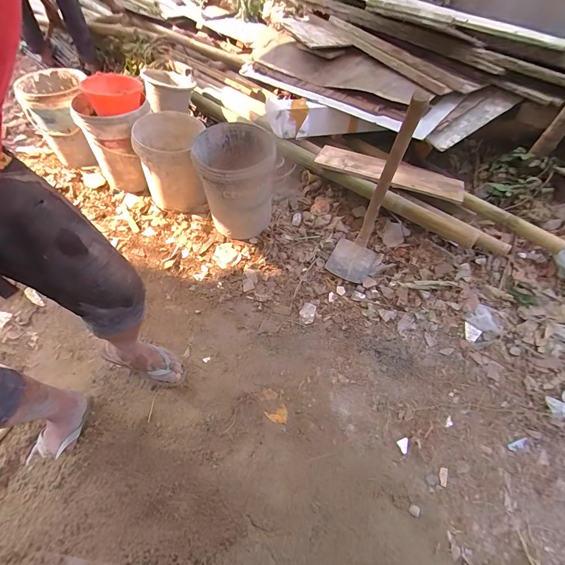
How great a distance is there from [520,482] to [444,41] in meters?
1.838

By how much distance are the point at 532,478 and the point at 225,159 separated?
1484 millimetres

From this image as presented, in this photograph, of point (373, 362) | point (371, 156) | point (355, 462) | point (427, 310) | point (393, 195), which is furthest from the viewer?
point (371, 156)

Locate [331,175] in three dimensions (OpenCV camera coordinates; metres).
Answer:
(0.220, -0.483, 1.439)

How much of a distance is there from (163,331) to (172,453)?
0.415m

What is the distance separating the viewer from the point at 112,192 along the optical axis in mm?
1527

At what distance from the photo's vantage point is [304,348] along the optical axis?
44.85 inches

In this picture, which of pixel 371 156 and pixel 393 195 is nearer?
pixel 393 195

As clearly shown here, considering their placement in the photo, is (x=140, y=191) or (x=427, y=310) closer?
(x=427, y=310)

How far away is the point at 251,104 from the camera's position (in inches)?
69.06

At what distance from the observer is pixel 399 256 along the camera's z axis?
1.352 metres

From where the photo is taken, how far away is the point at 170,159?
1.234 meters

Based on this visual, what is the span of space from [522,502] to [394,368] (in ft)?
1.538

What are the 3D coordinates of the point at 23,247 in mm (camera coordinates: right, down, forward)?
(-387, -52, 477)

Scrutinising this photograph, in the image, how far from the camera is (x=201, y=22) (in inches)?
83.14

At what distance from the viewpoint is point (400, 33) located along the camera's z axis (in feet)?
5.388

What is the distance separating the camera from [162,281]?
1267mm

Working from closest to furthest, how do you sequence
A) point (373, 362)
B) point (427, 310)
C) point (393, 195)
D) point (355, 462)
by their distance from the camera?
point (355, 462) → point (373, 362) → point (427, 310) → point (393, 195)

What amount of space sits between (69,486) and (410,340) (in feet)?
3.569

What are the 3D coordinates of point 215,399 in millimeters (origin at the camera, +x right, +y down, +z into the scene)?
(-209, 369, 1004)

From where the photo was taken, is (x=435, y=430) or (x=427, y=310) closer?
(x=435, y=430)

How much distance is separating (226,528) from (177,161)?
1.182 metres

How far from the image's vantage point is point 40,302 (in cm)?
119.2
